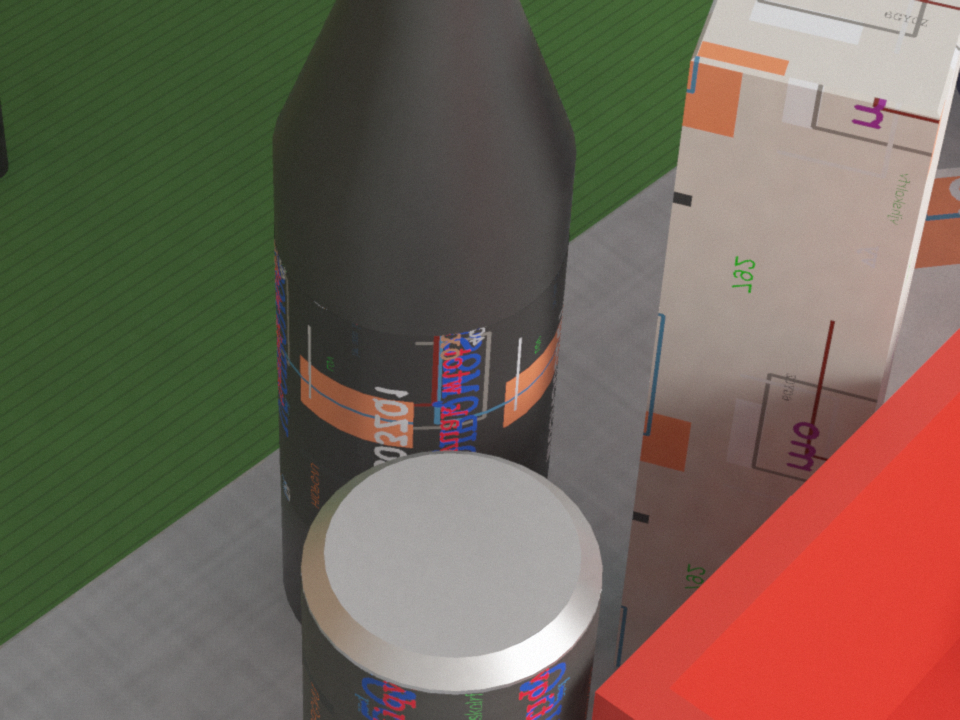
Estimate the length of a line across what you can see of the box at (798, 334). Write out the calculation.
True size ≈ 4.7 cm
Opposite edges: (658, 316), (895, 347)
Size in the image = sqrt((895 - 658)^2 + (347 - 316)^2) = 239 px
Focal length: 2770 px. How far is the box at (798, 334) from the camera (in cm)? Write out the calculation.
Distance = focal length * true size / size in the image = 2770 * 4.7 / 239 = 54.5 cm
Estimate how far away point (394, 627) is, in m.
0.473
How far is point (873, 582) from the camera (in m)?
0.554
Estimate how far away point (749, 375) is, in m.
0.549
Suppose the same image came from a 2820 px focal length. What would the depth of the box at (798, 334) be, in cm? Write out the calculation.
Distance = focal length * true size / size in the image = 2820 * 4.7 / 239 = 55.5 cm
